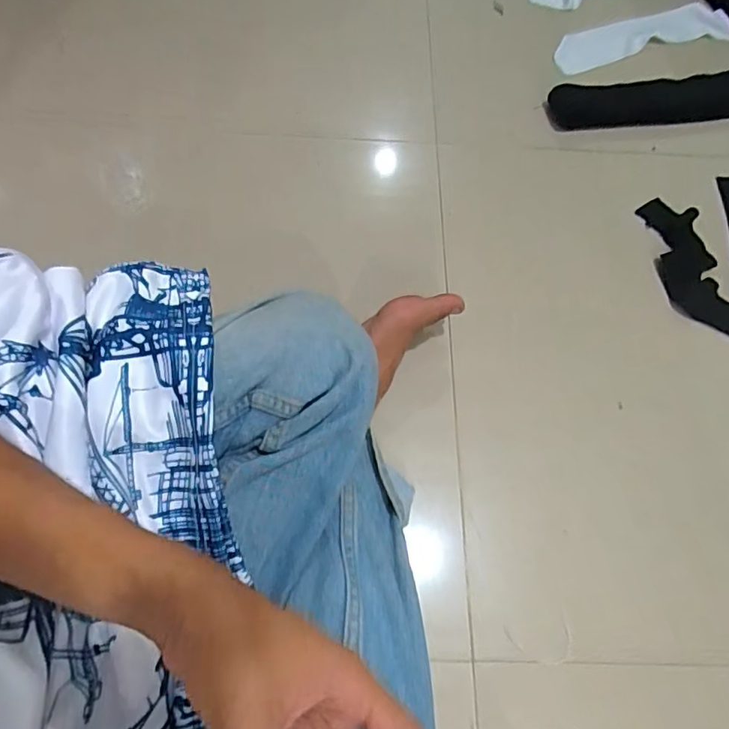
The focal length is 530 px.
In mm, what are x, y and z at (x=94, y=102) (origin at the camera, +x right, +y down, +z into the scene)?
(-697, -679, 1303)

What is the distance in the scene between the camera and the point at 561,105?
71.7cm

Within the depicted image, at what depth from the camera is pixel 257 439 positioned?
15.49 inches

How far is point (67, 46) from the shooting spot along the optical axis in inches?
49.09

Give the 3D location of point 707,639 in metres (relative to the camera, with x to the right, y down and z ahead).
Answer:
(0.305, 0.242, 0.508)

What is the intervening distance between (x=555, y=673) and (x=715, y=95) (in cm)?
77.0

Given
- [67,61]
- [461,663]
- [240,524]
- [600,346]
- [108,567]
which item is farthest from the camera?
[67,61]

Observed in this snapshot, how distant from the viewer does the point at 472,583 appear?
0.506m

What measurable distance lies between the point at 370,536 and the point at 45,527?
0.803 ft

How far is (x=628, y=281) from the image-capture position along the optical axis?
62.2 centimetres

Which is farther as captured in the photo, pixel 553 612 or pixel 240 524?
pixel 553 612

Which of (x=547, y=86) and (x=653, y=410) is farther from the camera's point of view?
(x=547, y=86)

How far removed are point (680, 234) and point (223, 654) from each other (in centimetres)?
67.8

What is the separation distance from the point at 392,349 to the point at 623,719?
14.22 inches

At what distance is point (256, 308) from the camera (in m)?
0.430

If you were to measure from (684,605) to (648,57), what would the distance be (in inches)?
29.11

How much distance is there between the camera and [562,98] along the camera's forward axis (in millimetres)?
716

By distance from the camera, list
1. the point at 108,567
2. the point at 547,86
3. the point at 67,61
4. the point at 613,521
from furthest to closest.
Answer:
the point at 67,61 → the point at 547,86 → the point at 613,521 → the point at 108,567

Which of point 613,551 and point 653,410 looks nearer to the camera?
point 613,551

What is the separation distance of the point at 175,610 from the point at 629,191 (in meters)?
0.698

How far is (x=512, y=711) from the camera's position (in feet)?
1.561

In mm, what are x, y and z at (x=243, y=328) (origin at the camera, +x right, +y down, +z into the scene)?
(-94, -30, 410)

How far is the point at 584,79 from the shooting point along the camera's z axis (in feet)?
2.401
